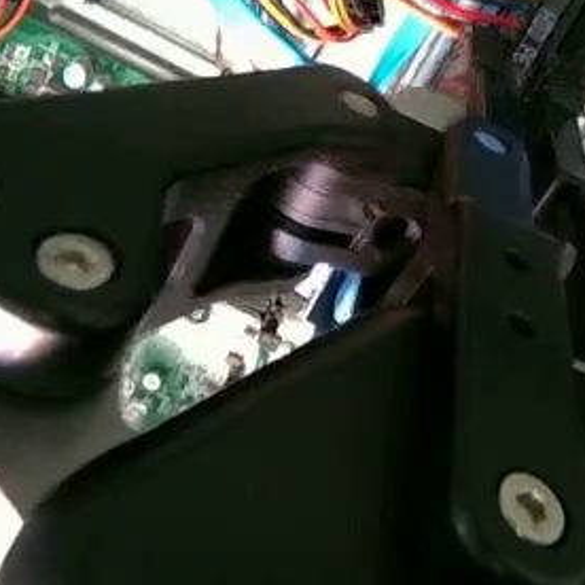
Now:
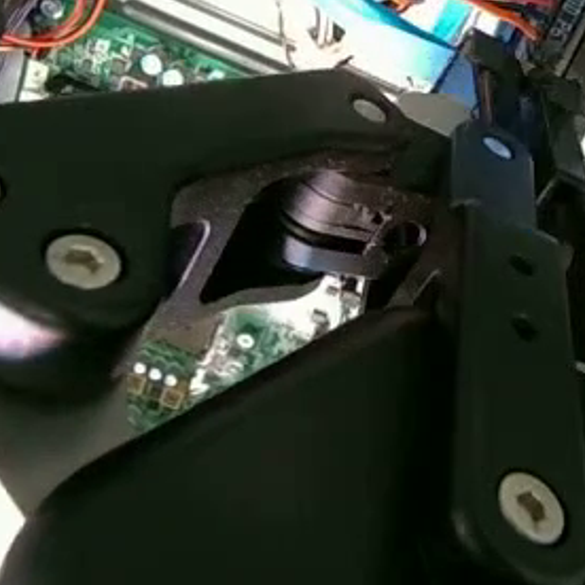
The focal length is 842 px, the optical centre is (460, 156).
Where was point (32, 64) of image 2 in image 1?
out of view
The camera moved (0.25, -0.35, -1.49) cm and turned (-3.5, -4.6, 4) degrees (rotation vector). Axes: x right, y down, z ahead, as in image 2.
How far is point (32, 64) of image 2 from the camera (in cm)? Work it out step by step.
In image 1: out of view, so can't triangulate
Estimated depth ≈ 33.7 cm
